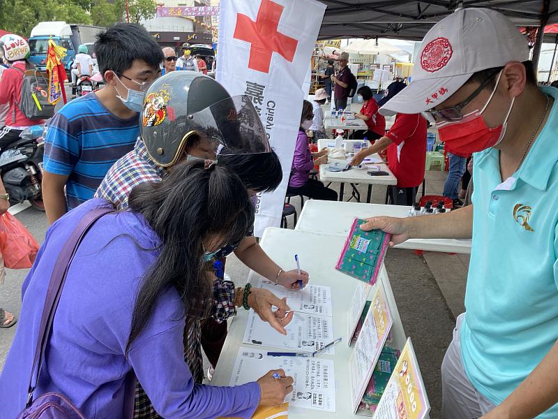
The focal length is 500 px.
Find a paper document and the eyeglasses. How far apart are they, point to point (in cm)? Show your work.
Paper document: at (370, 346), depth ≈ 90.6 cm
Eyeglasses: at (456, 109), depth ≈ 85.1 cm
Difference in the image plane ≈ 43.8 cm
Depth difference = 90.6 - 85.1 = 5.5 cm
Distance = √(difference in the image plane² + depth difference²) = √(43.8² + 5.5²) = 44.1 cm
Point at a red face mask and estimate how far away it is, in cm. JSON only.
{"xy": [473, 132], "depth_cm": 83.9}
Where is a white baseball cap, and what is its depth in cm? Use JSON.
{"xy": [457, 56], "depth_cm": 80.6}
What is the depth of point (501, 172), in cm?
86.0
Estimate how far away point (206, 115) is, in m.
0.90
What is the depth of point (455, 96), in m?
0.84
